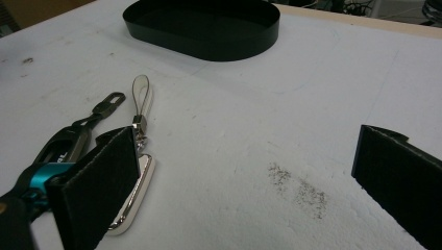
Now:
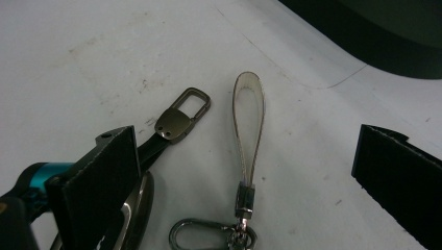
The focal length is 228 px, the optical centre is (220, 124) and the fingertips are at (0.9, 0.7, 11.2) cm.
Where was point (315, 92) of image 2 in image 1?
[183, 78]
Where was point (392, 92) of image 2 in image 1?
[224, 68]
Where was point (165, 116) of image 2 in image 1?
[98, 105]
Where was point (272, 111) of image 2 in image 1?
[159, 92]
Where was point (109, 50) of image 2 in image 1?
[66, 91]
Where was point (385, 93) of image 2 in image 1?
[220, 70]
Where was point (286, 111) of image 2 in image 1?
[167, 90]
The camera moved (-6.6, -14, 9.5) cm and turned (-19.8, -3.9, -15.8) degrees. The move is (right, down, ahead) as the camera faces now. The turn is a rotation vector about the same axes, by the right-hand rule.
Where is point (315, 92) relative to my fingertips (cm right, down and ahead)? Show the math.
Match in image 1: (183, 78)
Lens distortion: small
Without the rotation = (183, 78) rotated by (19.8, 3.9, 15.8) degrees = (222, -20)
Shift in y = -20 - 92 = -112 px
Pixels from centre = -20 - 124 = -144 px
Depth = (focal length * move down - pixels from centre * move ahead) / shift = (228 * (-14) - (-144) * 9.5) / (-112) = (-3192 - (-1368)) / (-112) = -1824 / (-112) = 16.3 cm
Right of the camera = (x - centre x) * depth / focal length = (315 - 220) * 16.3 / 228 = 6.8 cm
Down from the camera = (y - centre y) * depth / focal length = (92 - 124) * 16.3 / 228 = -2.3 cm
From the fingertips = (right, down, depth) - fingertips = (6.8, -2.3, 16.3) - (0.9, 0.7, 11.2) = (5.9, -3.0, 5.1) cm
Between the fingers? no
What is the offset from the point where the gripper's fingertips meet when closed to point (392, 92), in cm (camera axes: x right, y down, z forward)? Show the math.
Match in image 1: (224, 68)
Lens distortion: small
Without the rotation = (224, 68) rotated by (19.8, 3.9, 15.8) degrees = (271, -21)
Shift in x = 271 - 392 = -121 px
Pixels from centre = 271 - 220 = 51 px
Depth = (focal length * move right - pixels from centre * move ahead) / shift = (228 * (-6.6) - 51 * 9.5) / (-121) = (-1504.8 - 484.5) / (-121) = -1989.3 / (-121) = 16.4 cm
Right of the camera ≈ 12.5 cm
Down from the camera ≈ -2.4 cm
From the fingertips = (right, down, depth) - fingertips = (12.5, -2.4, 16.4) - (0.9, 0.7, 11.2) = (11.6, -3.1, 5.2) cm
Between the fingers? no
